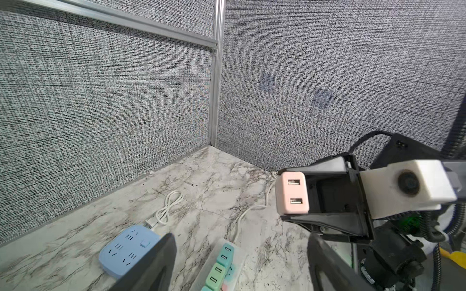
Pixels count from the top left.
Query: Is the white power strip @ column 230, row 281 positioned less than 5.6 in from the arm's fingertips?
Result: no
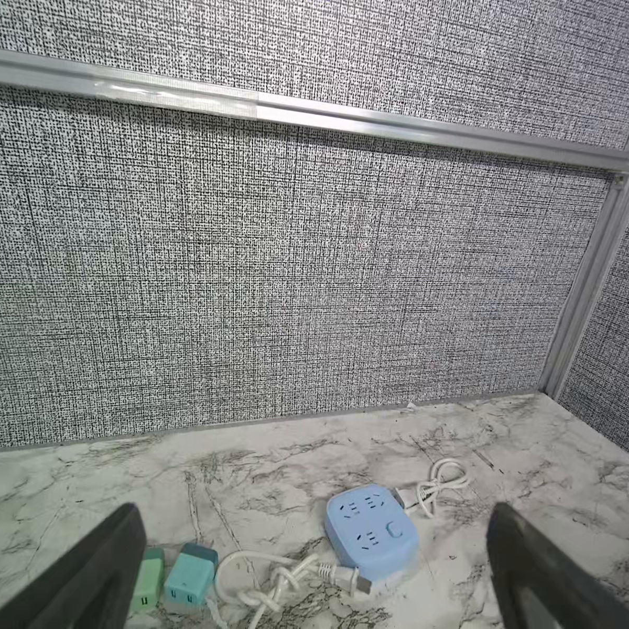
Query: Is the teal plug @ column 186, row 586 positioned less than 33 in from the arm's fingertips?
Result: yes
